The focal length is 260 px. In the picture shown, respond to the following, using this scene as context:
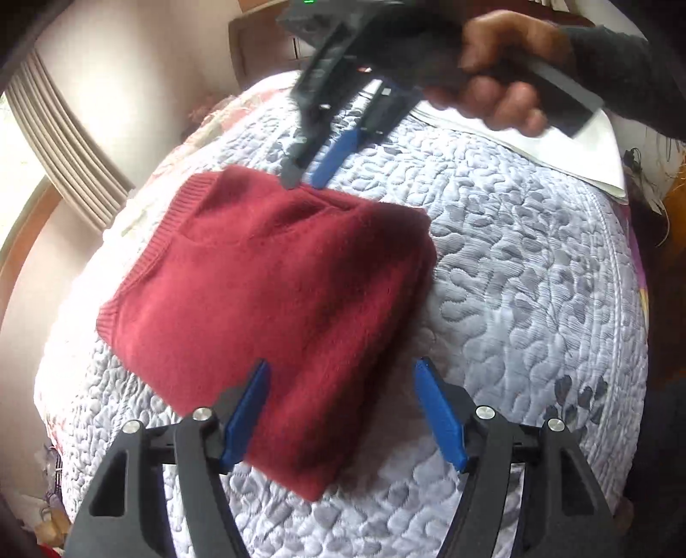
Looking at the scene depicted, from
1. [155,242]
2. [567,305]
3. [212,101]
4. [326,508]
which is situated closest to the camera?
[326,508]

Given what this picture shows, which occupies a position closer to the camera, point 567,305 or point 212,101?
point 567,305

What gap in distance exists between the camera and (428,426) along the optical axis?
0.167 m

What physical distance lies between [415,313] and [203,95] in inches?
86.23

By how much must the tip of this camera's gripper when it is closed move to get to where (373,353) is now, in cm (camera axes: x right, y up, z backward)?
(2.2, -0.8, -5.1)

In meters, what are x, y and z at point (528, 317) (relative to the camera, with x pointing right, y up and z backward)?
(0.162, -0.021, -0.188)

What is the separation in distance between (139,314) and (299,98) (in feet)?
0.872

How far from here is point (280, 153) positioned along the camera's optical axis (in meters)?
0.303

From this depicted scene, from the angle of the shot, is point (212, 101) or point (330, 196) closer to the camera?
point (330, 196)

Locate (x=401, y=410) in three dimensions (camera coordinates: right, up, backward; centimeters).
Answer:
(4.3, -8.5, -17.6)

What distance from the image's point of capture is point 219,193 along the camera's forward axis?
0.265 metres

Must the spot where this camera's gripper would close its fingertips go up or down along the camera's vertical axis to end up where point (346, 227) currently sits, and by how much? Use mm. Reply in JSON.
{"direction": "up", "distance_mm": 88}

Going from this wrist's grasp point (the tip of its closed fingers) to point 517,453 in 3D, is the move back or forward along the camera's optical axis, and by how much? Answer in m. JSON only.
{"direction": "back", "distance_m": 0.068}

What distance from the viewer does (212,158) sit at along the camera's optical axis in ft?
1.048

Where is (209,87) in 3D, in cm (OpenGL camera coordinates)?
(-97.7, 150.8, -131.3)

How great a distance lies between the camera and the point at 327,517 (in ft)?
0.475

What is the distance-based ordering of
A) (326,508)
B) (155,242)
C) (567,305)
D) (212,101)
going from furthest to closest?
(212,101)
(155,242)
(567,305)
(326,508)

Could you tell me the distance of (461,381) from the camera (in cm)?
17.6

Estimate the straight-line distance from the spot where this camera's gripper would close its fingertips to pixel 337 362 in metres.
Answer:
0.046

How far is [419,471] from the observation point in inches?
5.98

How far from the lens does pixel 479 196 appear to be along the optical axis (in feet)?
0.817

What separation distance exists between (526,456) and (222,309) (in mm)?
225

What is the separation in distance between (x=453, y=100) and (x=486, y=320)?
0.169m

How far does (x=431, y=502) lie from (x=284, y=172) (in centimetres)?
26.2

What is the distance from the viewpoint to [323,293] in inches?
7.70

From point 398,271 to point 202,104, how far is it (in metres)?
1.876
